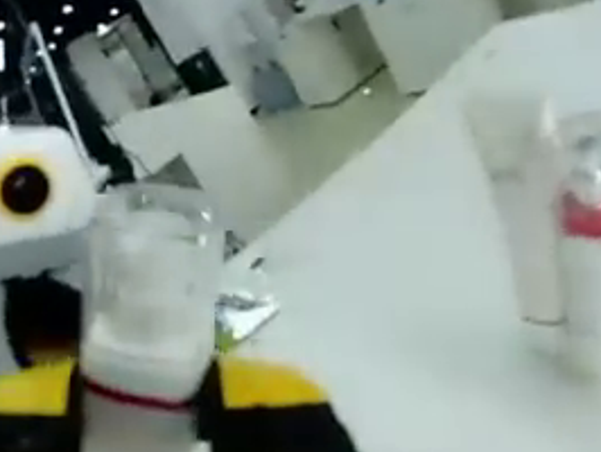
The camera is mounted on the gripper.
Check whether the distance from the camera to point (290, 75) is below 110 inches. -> no
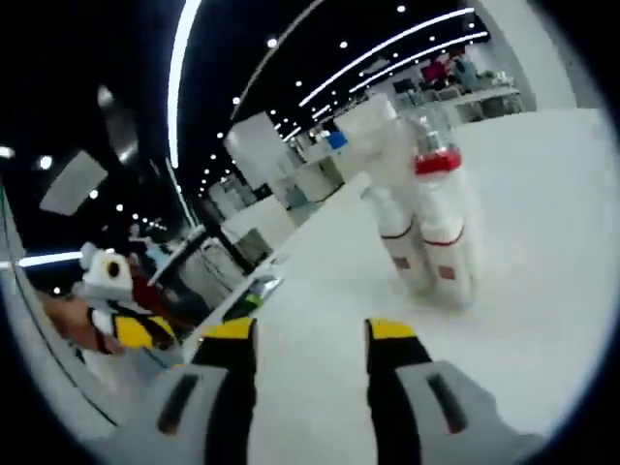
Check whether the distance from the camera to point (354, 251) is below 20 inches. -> yes
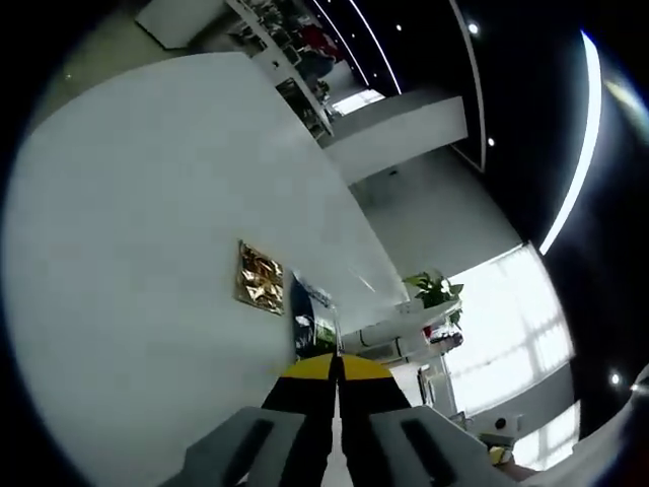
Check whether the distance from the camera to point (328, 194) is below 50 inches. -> yes
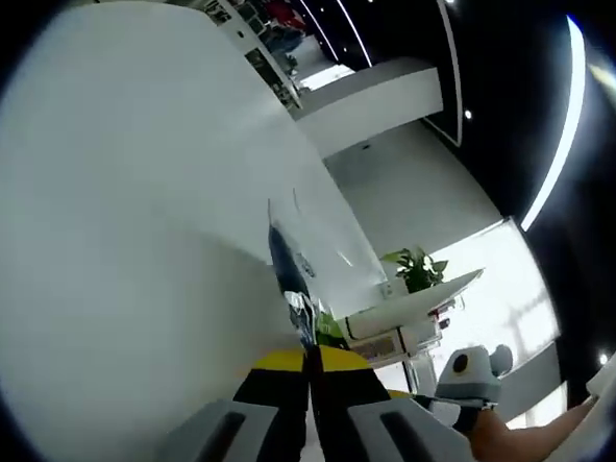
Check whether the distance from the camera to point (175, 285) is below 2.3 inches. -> no
